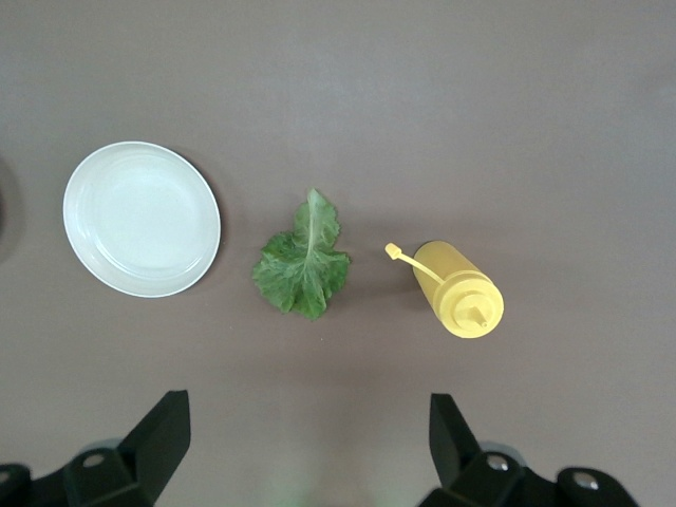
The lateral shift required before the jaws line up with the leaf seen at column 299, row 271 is 4 cm left.
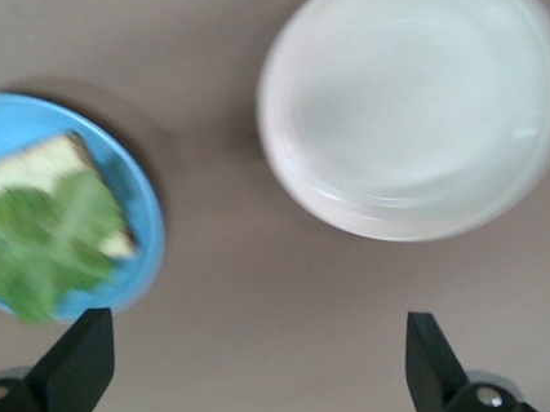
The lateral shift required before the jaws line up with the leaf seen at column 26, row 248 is 20 cm left.
